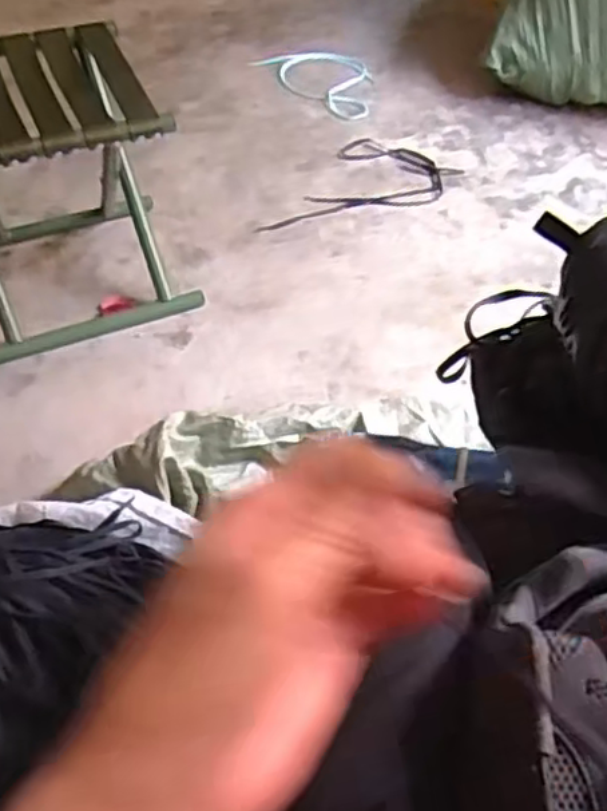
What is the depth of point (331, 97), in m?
1.600
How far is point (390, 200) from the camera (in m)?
1.361
